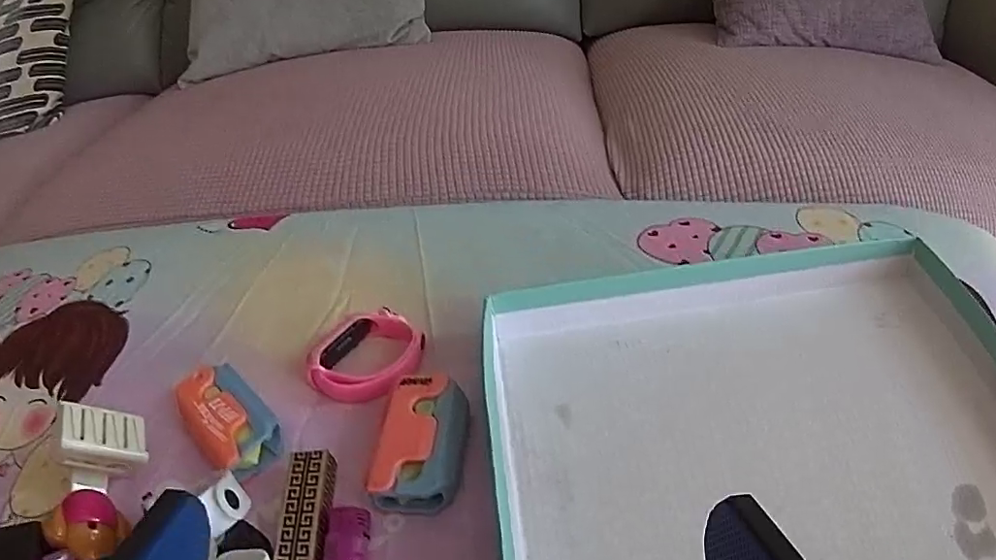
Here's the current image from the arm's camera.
open gripper how much for the orange-blue case at (x=417, y=446)? (in centimetres)
If it isn't there, say 'n/a'.
4.1 centimetres.
Find an empty teal tray. Give the pixel, then the depth in centimetres. If it isn't there, say 'n/a'.
(x=510, y=508), 23.3 centimetres
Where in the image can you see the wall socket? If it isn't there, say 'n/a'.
n/a
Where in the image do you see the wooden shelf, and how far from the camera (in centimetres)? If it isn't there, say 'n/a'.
n/a
